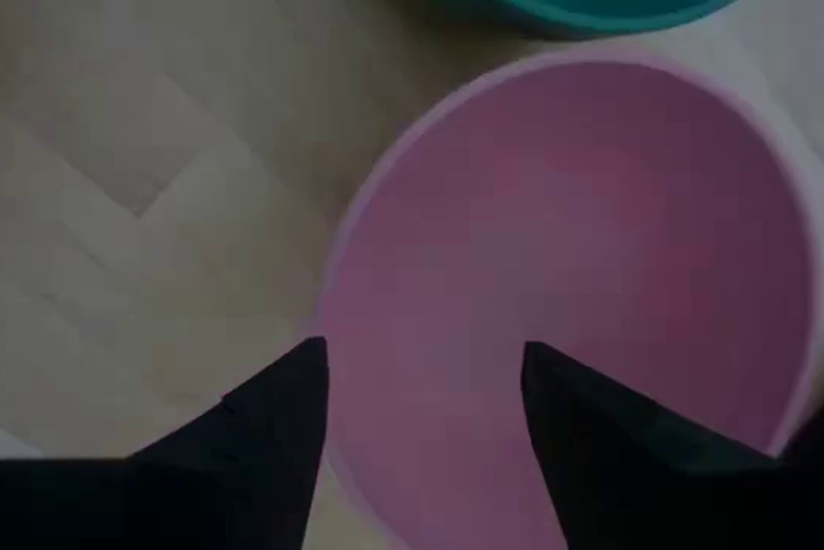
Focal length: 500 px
Would the gripper still be short of the pale pink bowl near (601, 275) after advancing 45 mm in the direction it points? (Y/N) Y
Left or right of the claw is the pale pink bowl near (601, 275)? right
